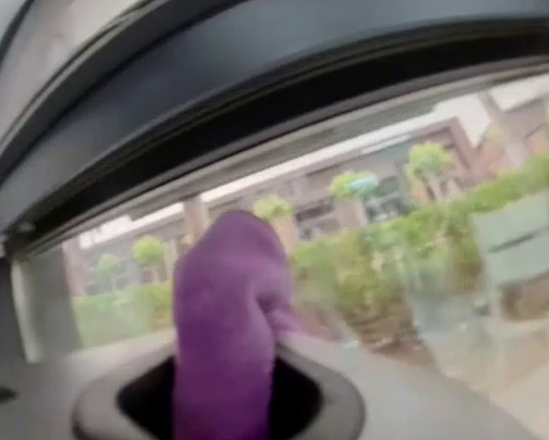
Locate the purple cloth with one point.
(226, 321)
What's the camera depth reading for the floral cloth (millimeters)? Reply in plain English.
I don't see the floral cloth anywhere in the frame.
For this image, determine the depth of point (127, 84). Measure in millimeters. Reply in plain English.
Somewhere near 110 mm.
